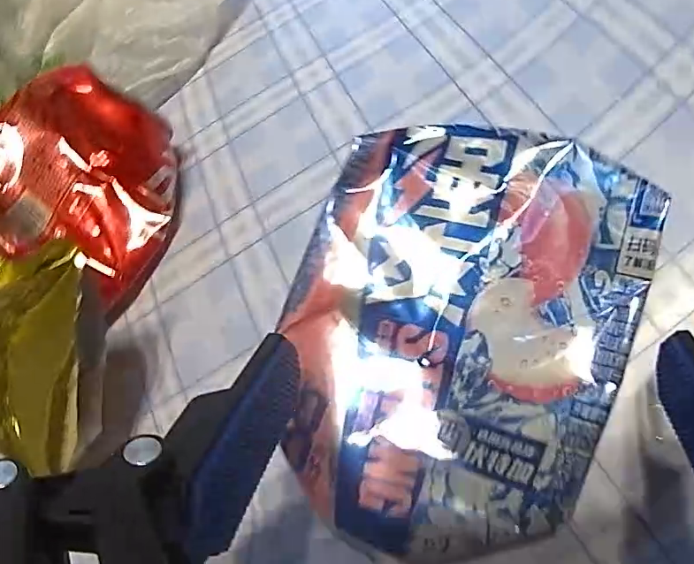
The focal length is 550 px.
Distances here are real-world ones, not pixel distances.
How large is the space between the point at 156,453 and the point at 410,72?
0.164m

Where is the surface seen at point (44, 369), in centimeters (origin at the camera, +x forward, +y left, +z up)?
(14.7, 9.4, -2.9)

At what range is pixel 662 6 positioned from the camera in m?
0.139

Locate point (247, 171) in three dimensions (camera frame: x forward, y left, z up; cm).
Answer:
(20.5, 3.9, 4.1)

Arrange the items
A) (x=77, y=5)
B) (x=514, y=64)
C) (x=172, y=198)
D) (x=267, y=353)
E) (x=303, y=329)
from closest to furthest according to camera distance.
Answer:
(x=267, y=353) → (x=303, y=329) → (x=514, y=64) → (x=172, y=198) → (x=77, y=5)

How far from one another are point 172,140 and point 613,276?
0.189 m

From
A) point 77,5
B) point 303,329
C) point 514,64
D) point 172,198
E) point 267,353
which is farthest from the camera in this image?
point 77,5

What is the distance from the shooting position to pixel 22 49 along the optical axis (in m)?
0.222

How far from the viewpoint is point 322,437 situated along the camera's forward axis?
0.441 ft

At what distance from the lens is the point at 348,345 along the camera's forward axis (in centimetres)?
13.6

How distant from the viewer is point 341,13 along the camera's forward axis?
0.222 metres

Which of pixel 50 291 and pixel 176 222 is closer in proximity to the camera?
pixel 50 291

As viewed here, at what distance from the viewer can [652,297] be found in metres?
0.132

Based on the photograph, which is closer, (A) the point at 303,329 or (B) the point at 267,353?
(B) the point at 267,353

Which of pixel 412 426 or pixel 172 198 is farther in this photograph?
pixel 172 198

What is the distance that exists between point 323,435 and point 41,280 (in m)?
0.095

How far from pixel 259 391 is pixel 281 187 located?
0.357 feet

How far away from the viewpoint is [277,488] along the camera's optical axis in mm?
157

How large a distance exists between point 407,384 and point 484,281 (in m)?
0.031

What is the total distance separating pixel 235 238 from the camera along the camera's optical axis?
0.639 ft

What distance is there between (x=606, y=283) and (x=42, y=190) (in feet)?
0.640

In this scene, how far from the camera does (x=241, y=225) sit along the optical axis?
196mm

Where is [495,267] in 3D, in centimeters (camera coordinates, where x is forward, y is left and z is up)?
(12.6, -3.5, 0.3)
